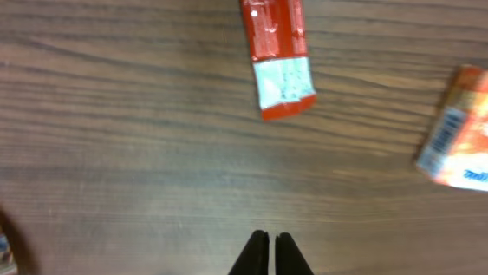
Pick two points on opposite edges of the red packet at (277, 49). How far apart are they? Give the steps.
Actual span: about 3.1 cm
Edge pixels: (251, 54), (307, 45)
Span in pixels = sqrt((307 - 251)^2 + (54 - 45)^2) = 57 px
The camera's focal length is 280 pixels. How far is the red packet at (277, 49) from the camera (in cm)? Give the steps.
Distance = focal length * actual span / span in pixels = 280 * 3.1 / 57 = 15.2 cm
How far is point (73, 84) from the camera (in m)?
0.147
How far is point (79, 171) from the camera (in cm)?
16.8
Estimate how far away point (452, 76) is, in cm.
17.7
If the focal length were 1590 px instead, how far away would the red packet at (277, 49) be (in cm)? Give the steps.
Distance = focal length * actual span / span in pixels = 1590 * 3.1 / 57 = 86.5 cm
